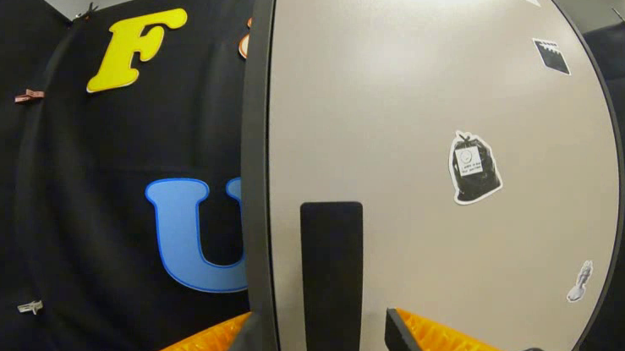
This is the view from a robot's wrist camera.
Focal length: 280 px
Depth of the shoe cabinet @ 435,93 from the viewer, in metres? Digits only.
0.182
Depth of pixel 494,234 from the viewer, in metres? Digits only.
0.175
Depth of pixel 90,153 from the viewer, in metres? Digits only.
0.534
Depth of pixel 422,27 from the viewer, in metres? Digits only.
0.188
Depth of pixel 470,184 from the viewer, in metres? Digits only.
0.177
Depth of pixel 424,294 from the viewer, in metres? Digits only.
0.169
